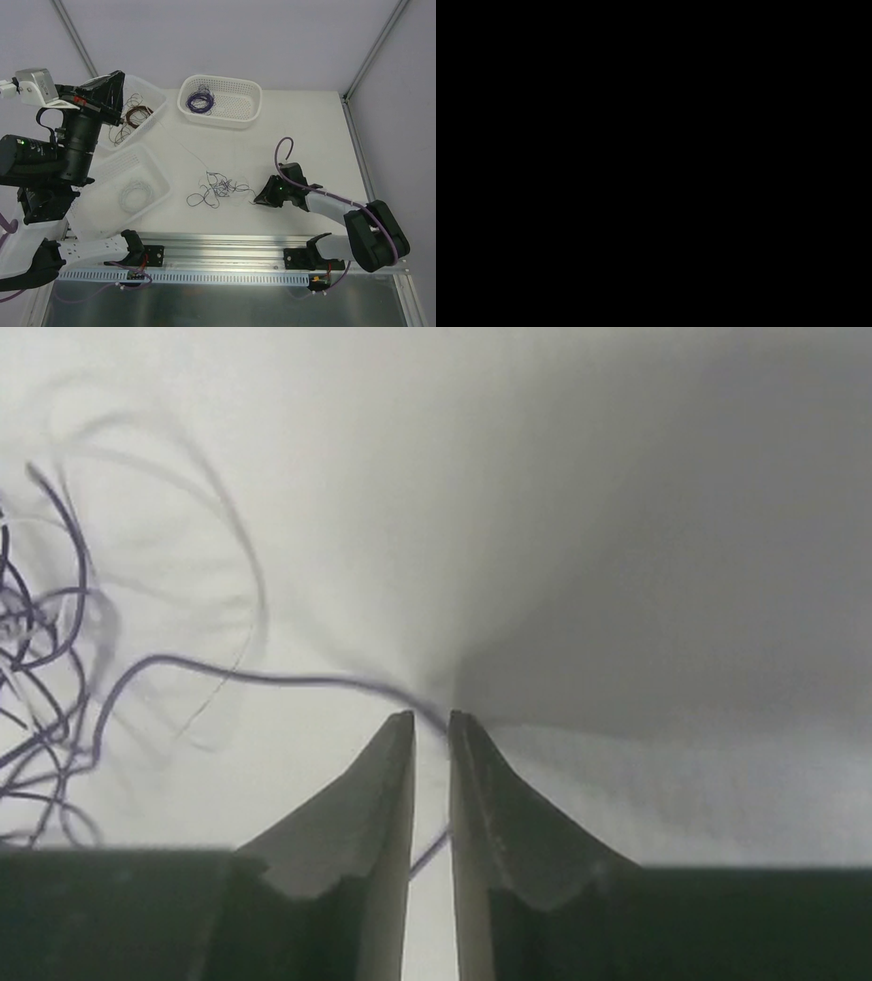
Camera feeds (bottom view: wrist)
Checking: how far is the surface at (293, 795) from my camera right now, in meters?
0.217

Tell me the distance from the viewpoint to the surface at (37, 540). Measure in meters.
0.227

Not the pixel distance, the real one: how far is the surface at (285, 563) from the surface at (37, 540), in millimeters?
111

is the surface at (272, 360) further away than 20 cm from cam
no

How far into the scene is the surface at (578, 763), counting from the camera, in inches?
5.7

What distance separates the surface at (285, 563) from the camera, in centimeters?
16.5

